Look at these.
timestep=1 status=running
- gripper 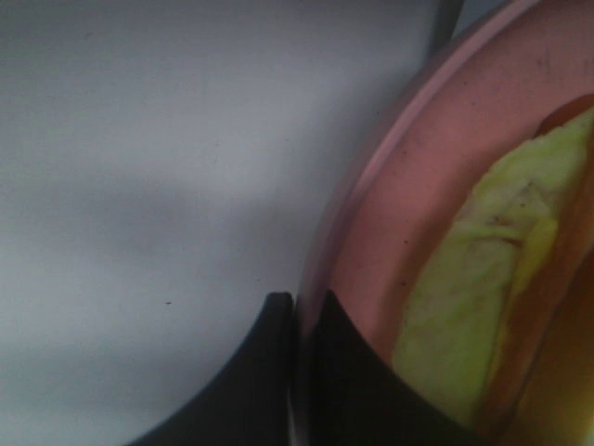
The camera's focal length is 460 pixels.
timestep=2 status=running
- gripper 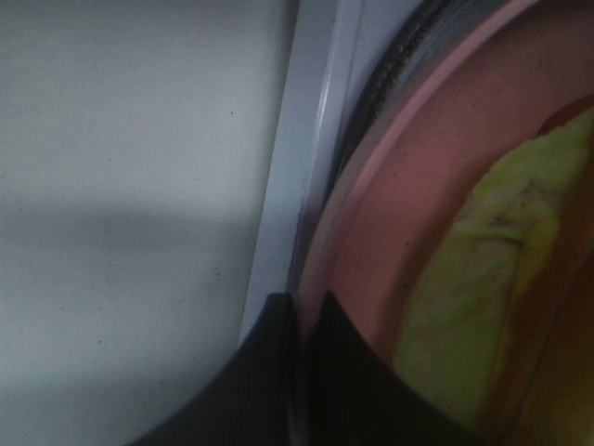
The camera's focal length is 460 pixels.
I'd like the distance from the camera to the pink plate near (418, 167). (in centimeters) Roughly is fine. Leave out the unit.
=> 12
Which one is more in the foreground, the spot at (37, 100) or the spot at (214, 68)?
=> spot at (37, 100)
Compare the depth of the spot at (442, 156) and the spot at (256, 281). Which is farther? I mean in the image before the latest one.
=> spot at (256, 281)
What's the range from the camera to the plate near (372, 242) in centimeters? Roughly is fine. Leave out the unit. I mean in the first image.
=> 12
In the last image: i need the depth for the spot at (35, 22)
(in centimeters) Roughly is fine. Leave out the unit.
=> 15
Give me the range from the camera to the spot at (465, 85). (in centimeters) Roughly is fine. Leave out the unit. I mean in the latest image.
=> 12
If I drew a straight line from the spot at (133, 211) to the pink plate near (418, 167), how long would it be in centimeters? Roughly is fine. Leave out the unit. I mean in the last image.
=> 10
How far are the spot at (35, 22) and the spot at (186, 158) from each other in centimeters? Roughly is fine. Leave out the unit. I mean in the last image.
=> 6
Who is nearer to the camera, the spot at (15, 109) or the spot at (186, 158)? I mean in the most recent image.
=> spot at (15, 109)
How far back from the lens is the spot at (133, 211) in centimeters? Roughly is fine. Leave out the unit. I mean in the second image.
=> 17
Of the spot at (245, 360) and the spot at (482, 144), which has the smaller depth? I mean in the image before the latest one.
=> spot at (245, 360)
